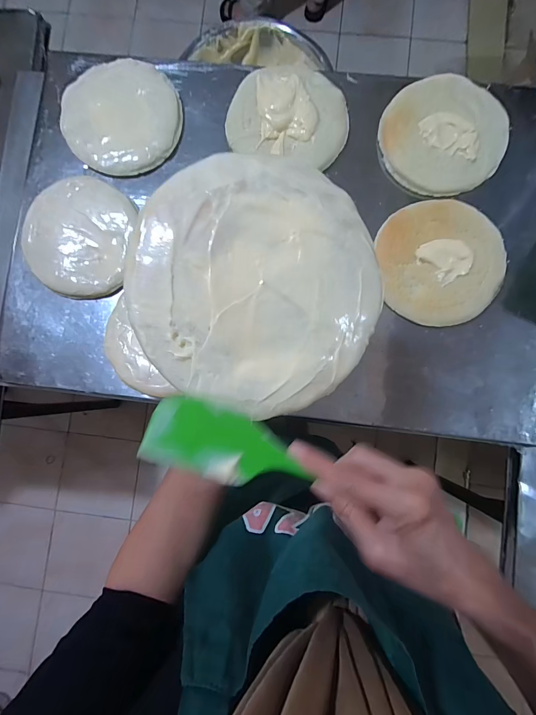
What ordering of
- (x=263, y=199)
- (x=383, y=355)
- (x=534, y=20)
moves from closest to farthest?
(x=263, y=199) → (x=383, y=355) → (x=534, y=20)

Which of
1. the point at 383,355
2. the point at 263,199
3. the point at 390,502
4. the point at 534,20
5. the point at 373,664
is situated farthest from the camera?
the point at 534,20

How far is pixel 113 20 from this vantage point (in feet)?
4.523

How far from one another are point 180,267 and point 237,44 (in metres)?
0.924

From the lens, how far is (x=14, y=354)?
0.554 meters

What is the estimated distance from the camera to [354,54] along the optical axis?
4.639ft

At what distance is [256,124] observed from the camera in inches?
22.25

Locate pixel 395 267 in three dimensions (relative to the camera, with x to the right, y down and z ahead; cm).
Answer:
(20.4, -14.4, 53.2)

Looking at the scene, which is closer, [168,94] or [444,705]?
[444,705]

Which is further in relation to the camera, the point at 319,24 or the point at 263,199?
the point at 319,24

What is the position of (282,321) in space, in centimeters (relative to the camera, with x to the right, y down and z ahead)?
(1.1, -2.8, 25.8)

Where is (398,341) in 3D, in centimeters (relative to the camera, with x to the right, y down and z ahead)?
(21.2, -2.7, 54.0)

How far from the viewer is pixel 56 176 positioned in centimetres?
57.1

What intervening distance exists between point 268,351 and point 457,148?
21.03 inches

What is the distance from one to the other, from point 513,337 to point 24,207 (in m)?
0.834

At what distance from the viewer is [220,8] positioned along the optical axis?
4.635ft

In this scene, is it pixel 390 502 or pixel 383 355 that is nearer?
pixel 390 502

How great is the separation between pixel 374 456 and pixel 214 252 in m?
0.194

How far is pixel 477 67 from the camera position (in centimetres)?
139.4

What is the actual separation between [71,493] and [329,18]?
2275 mm

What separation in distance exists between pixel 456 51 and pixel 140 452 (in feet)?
6.548

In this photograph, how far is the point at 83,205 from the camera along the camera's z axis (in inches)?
21.52

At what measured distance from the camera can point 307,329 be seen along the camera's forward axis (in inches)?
10.27
